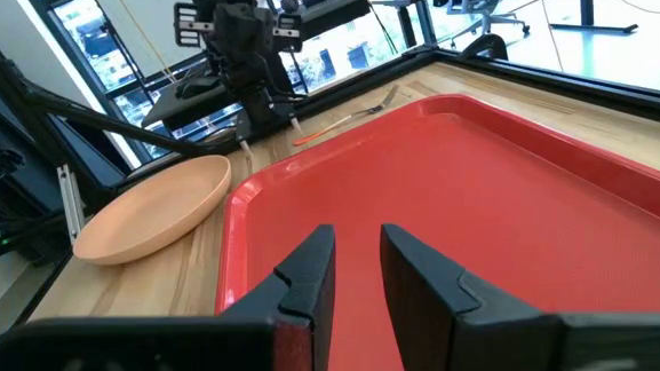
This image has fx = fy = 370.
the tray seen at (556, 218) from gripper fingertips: 9.9 in
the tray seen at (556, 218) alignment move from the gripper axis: 6.7 in to the right, then 3.1 in down
